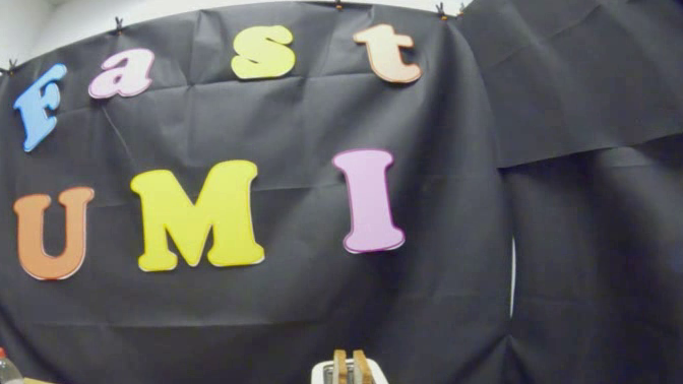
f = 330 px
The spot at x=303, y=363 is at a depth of 74.1 centimeters.
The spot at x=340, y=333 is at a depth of 78.5 centimeters.
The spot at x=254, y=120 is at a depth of 91.2 centimeters.
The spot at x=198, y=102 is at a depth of 90.0 centimeters.
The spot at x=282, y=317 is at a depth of 76.3 centimeters.
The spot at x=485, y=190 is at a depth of 89.7 centimeters.
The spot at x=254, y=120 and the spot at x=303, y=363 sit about 78.9 centimeters from each other.
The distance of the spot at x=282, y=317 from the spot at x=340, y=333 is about 16.6 centimeters.
